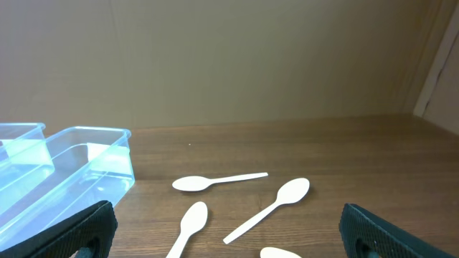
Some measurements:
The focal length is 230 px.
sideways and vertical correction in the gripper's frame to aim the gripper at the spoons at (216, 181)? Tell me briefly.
Go 2cm to the left and 19cm down.
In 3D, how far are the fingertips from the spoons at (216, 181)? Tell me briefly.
The spoons at (216, 181) lie roughly 32cm from the fingertips.
